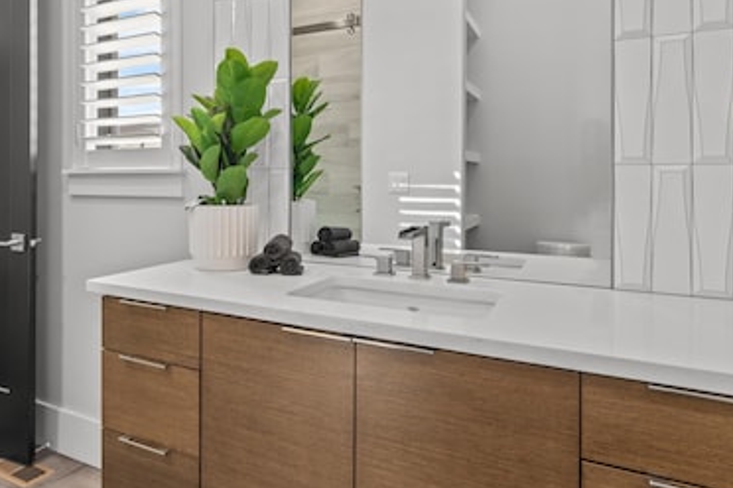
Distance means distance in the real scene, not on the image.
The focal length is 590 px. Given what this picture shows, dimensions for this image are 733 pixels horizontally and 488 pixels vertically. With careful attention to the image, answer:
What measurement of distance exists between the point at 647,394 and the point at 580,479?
19 cm

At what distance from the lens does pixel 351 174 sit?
1.96 meters

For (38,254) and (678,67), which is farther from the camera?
(38,254)

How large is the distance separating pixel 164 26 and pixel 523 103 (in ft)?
4.47

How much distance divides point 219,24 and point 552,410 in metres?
1.67

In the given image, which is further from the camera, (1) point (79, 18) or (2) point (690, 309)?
(1) point (79, 18)

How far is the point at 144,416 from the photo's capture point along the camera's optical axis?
1.60 metres

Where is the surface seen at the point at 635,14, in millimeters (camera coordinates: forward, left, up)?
(1593, -686, 602)

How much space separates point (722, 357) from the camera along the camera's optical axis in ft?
3.59

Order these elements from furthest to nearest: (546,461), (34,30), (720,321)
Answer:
(34,30), (720,321), (546,461)

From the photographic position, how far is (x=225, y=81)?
1.81 m

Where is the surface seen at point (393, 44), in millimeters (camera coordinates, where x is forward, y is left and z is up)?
(1835, -79, 633)

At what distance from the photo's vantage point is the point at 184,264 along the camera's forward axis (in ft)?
6.46

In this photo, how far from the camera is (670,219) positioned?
63.6 inches

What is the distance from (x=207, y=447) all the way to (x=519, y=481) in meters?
0.75

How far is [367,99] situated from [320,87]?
0.59 feet

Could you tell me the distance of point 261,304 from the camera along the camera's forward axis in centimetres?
140

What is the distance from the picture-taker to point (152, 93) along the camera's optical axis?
2.17 meters

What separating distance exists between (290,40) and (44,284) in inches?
62.4

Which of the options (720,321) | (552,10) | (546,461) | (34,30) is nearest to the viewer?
(546,461)

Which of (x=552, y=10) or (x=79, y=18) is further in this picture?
(x=79, y=18)

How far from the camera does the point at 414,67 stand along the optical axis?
5.96ft

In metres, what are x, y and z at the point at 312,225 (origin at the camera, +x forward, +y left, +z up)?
(2.04, 0.19, 0.07)
